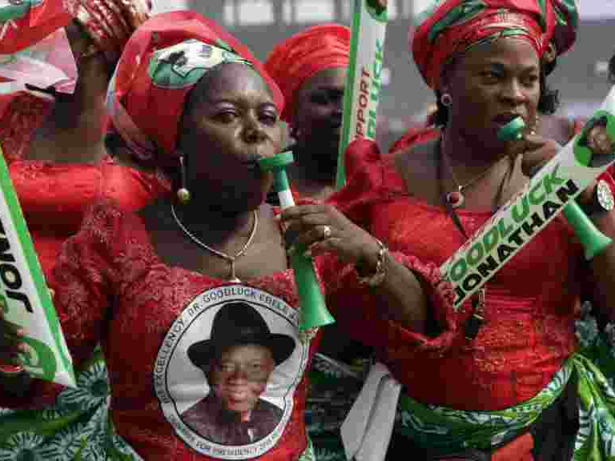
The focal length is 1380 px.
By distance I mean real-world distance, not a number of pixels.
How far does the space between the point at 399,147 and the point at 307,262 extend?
128 cm

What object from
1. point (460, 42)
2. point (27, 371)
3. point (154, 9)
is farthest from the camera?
point (154, 9)

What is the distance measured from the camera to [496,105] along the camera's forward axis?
12.5 feet

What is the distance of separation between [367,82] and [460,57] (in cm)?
51

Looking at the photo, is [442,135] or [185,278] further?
[442,135]

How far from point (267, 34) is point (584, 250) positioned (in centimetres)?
1784

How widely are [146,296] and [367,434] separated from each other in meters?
0.86

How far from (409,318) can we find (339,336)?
0.69 m

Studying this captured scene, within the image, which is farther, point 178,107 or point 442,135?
point 442,135

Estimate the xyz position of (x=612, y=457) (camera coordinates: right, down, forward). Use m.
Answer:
(0.88, 0.66, 4.02)

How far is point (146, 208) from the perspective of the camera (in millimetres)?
3534

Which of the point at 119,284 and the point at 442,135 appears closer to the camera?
the point at 119,284

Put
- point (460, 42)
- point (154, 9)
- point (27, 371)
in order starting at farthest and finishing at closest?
point (154, 9) > point (460, 42) > point (27, 371)

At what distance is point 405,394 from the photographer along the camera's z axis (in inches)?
153

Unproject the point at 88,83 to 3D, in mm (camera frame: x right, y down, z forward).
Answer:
(-752, -505, 4721)

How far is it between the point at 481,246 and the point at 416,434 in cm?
62

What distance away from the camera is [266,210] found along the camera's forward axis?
3641 mm

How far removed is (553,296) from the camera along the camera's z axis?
151 inches

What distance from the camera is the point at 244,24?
2094 cm

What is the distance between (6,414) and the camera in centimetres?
448

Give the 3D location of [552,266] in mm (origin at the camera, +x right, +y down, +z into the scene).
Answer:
(672, 98, 3807)

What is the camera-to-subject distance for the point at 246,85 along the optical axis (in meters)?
3.45

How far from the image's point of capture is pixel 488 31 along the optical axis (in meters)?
3.84
